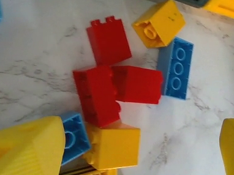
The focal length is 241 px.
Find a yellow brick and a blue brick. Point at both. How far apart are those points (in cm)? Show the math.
Yellow brick: pixel (113, 145), depth ≈ 19.5 cm
Blue brick: pixel (176, 67), depth ≈ 26.2 cm
Difference across the image ≈ 8.6 cm
Depth difference = 26.2 − 19.5 = 6.7 cm
Distance = √(difference across the image² + depth difference²) = √(8.6² + 6.7²) = 10.9 cm
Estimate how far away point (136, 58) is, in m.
0.252
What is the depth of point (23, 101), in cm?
18.7
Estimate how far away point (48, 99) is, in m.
0.198
